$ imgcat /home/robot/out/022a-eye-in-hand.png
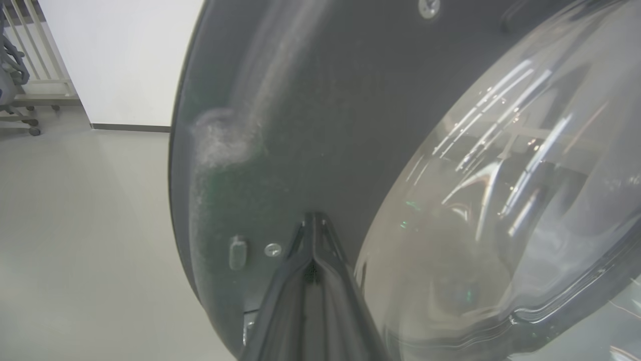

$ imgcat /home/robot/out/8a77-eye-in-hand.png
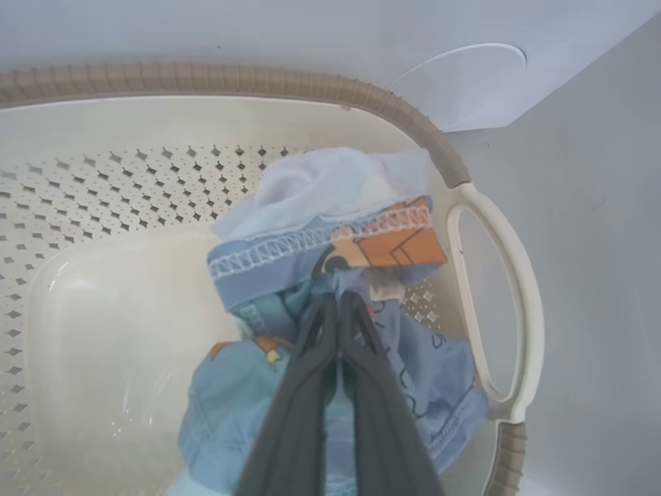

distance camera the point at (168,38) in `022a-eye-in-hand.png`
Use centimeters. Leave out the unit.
87.5

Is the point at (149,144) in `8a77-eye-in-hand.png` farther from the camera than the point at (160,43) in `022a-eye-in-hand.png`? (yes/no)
No

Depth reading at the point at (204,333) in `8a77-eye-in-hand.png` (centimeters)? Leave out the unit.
26.3

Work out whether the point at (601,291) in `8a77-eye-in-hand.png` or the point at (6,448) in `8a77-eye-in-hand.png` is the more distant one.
point at (601,291) in `8a77-eye-in-hand.png`

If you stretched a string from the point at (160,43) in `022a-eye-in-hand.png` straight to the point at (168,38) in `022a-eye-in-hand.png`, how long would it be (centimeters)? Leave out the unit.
3.9

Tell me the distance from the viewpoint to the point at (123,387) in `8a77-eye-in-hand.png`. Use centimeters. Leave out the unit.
25.1

